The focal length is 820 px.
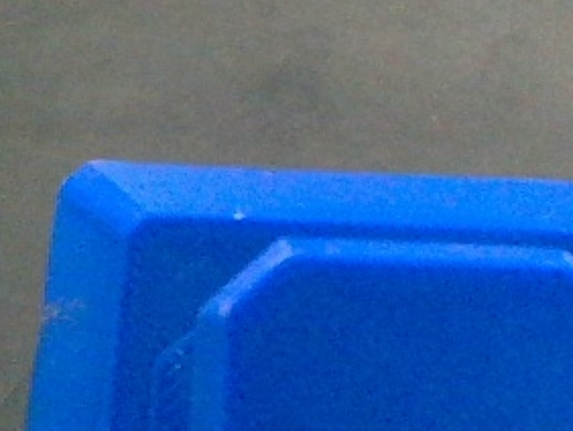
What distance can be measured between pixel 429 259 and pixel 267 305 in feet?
0.043

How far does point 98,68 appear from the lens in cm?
73.8

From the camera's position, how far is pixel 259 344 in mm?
61

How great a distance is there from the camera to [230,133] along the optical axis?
65.6 centimetres

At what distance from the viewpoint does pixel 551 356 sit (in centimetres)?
6.6

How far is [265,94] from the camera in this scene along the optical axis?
715mm

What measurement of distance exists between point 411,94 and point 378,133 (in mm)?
81

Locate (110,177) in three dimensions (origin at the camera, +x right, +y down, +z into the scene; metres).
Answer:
(-0.015, -0.003, 0.068)

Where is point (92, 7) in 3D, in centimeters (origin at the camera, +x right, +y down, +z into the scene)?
(-20.9, -22.5, 86.0)

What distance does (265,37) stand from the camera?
0.817 meters

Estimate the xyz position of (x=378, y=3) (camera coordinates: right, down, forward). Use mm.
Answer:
(103, -240, 919)

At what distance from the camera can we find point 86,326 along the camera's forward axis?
6.7cm

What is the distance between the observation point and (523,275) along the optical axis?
2.55 inches

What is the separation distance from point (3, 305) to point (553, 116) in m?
0.482

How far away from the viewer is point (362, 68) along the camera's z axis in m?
0.771

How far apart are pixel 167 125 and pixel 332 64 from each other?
19.3cm

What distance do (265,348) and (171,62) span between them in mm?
723
